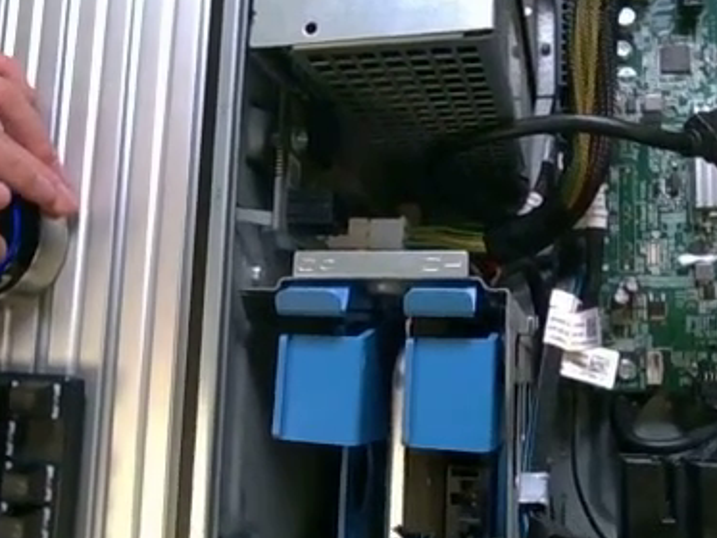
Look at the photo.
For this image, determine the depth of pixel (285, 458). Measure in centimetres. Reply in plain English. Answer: From where the picture was taken, pixel (285, 458) is about 21.8 centimetres away.
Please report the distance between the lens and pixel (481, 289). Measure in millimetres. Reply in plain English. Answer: Pixel (481, 289) appears at a camera distance of 180 millimetres.
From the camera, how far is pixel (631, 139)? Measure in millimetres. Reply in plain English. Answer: Pixel (631, 139) is at a depth of 224 millimetres.
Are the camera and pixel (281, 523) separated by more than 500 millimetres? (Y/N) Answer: N
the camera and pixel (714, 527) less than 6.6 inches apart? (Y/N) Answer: N
